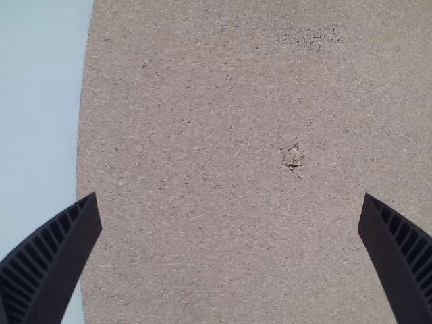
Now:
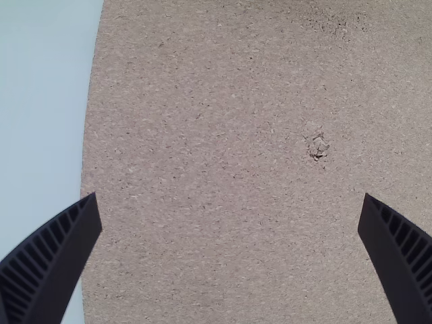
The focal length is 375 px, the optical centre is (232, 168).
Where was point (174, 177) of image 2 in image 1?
[160, 189]
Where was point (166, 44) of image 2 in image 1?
[148, 65]
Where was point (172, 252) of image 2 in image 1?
[160, 255]
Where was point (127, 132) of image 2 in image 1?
[116, 148]
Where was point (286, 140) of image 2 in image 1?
[262, 152]
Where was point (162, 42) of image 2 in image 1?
[145, 63]
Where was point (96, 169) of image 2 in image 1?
[90, 182]
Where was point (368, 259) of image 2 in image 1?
[345, 260]
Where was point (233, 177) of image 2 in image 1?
[214, 187]
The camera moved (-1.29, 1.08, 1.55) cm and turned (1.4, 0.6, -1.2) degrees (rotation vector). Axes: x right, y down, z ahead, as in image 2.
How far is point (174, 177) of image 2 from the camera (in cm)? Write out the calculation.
Same point in image 1: (160, 189)
Lens distortion: small
With the camera's turn undone = (160, 189) rotated by (-1.4, -0.6, 1.2) degrees = (155, 197)
Disparity in y = 197 - 177 = 20 px
Pixels from centre = 197 - 168 = 29 px
Depth = (focal length × move down - pixels from centre × move ahead) / disparity = (375 × 1.08 - 29 × 1.55) / 20 = (405 - 44.95) / 20 = 360.05 / 20 = 18.0 cm
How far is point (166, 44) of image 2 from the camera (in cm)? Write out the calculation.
Same point in image 1: (148, 65)
Lens distortion: too large to triangulate
Depth by eye ≈ 18.0 cm
